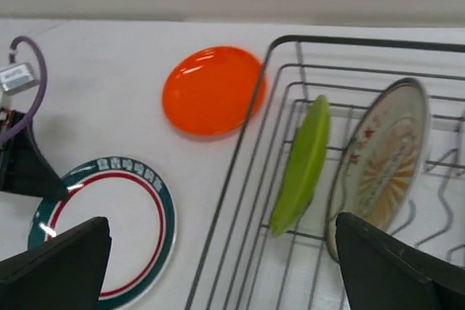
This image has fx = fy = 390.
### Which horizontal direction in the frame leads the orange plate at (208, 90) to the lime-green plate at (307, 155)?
right

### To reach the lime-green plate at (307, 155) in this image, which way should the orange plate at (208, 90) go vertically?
down

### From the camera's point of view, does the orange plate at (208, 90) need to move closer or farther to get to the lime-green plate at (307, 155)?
closer

